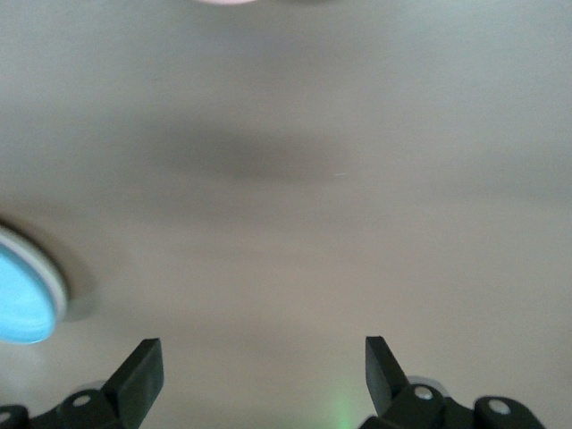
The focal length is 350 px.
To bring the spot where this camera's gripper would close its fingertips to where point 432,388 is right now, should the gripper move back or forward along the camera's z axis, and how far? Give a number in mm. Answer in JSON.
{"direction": "back", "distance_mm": 59}

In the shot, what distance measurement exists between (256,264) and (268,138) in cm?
15.4

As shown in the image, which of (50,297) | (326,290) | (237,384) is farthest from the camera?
(237,384)

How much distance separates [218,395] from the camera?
0.57 m

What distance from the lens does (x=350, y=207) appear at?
0.33 m

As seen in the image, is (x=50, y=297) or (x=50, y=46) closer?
(x=50, y=46)

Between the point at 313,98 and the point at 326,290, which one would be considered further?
the point at 326,290

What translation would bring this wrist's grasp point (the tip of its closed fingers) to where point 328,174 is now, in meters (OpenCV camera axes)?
(0.048, -0.098, 0.155)

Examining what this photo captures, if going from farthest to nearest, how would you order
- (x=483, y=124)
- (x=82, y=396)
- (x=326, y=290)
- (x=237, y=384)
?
(x=237, y=384) > (x=326, y=290) > (x=483, y=124) > (x=82, y=396)

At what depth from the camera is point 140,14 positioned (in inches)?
10.63

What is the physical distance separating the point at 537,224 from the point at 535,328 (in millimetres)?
142

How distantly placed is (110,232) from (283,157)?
0.778 ft

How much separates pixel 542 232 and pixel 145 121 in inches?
14.98

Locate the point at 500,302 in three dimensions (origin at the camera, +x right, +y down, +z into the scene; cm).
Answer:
(22.6, 9.2, 36.6)

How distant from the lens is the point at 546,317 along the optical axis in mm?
367

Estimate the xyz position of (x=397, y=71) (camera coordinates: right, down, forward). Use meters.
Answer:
(0.083, -0.110, 0.262)

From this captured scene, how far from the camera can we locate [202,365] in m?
0.53

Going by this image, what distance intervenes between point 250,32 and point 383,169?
157 mm

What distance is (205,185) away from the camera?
0.35 m

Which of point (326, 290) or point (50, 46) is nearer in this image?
point (50, 46)

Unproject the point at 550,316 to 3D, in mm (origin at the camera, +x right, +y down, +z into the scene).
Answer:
(280, 108, 366)

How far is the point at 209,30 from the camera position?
0.880 feet

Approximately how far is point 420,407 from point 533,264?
309 mm

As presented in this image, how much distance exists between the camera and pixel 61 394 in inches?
26.58

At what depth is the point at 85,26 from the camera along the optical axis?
282 mm

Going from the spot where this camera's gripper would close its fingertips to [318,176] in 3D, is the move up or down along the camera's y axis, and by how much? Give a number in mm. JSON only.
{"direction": "up", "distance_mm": 96}

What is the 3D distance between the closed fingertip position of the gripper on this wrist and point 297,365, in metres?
0.36
